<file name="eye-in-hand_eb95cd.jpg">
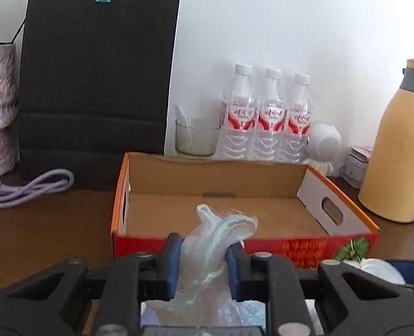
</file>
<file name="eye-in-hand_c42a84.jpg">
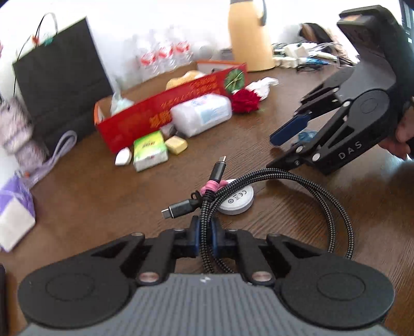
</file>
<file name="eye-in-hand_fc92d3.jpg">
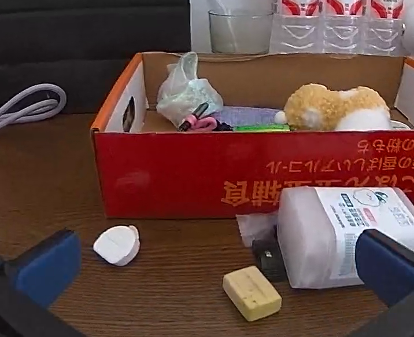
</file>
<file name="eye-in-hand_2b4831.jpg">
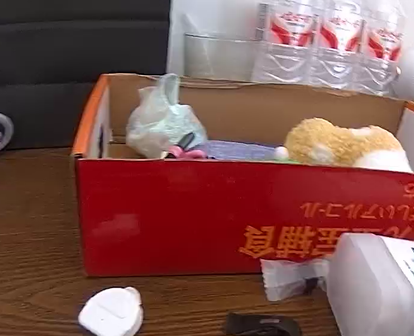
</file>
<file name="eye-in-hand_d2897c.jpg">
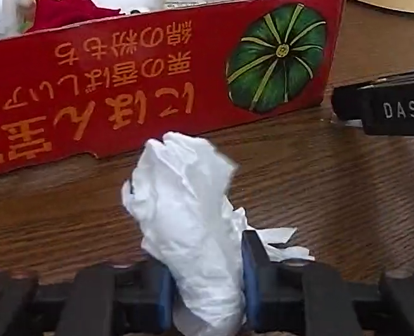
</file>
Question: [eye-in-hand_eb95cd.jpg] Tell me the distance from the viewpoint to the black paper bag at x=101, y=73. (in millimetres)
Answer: 448mm

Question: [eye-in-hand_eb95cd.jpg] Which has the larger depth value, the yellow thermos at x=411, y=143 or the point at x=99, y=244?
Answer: the yellow thermos at x=411, y=143

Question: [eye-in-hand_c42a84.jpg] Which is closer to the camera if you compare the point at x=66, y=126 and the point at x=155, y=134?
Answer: the point at x=155, y=134

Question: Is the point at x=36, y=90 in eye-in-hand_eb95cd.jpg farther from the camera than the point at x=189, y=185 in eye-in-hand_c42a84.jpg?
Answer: yes

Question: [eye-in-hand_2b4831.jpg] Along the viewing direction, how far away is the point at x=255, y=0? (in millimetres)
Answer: 526mm

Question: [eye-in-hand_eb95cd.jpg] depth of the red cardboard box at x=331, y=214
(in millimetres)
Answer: 471mm

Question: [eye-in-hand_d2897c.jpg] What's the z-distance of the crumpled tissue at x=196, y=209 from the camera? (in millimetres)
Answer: 116mm

